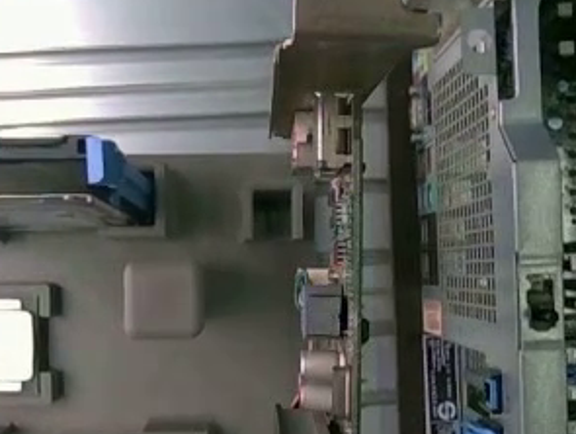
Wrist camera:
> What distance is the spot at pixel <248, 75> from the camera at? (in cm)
44.3 centimeters
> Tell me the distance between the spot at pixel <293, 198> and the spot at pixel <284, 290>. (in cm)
6.1 centimeters
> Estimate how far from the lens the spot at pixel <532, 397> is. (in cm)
26.8 centimeters
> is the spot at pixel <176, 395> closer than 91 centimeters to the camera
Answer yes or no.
yes
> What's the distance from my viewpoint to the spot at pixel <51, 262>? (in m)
0.424 meters
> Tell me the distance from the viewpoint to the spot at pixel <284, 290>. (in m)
0.433 meters
